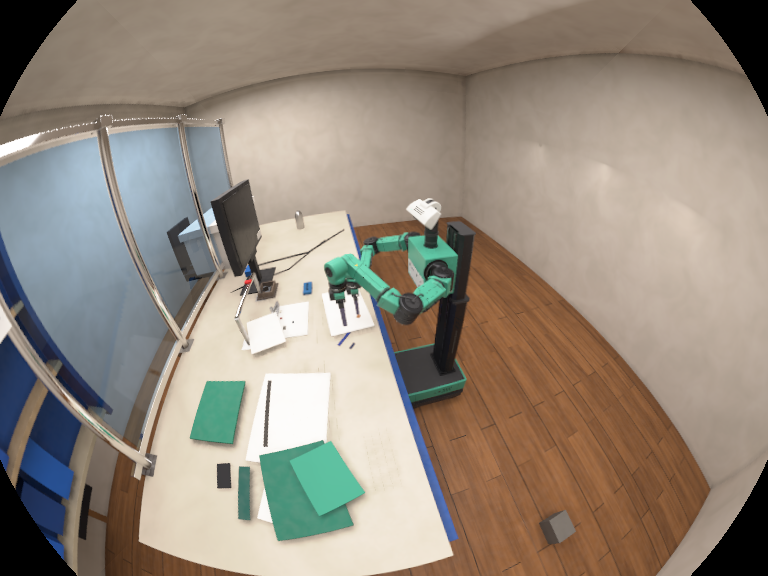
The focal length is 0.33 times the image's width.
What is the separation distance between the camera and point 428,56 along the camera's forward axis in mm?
2416

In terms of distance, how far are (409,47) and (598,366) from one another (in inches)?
161.08

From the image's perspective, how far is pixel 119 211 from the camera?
69.4cm

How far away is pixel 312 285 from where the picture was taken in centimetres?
171.3

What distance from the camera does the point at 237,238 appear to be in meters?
1.37

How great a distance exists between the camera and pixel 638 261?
58.29 inches

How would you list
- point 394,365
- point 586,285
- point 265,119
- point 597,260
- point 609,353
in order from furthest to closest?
point 265,119 → point 586,285 → point 597,260 → point 609,353 → point 394,365

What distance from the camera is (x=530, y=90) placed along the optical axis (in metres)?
2.15

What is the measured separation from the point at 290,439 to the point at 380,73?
4709 mm

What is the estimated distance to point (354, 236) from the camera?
247.6 centimetres

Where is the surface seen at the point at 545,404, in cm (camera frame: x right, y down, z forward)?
(125.7, 90.7, 155.0)

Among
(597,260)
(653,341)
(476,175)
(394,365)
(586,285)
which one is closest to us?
(394,365)

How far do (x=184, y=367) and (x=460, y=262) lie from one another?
161.4 centimetres

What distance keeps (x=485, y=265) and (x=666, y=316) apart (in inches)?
94.71

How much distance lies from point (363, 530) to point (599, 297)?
2883 mm

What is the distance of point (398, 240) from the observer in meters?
1.36

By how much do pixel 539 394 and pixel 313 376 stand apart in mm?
1715

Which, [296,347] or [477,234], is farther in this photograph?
[477,234]

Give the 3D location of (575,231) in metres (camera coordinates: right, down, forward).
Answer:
(2.159, -0.637, 2.241)

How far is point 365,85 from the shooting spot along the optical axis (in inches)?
125.83

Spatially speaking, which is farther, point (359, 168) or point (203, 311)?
point (359, 168)

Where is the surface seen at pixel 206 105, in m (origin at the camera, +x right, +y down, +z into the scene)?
(-2.936, -3.019, 2.679)

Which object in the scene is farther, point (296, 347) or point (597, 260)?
point (597, 260)
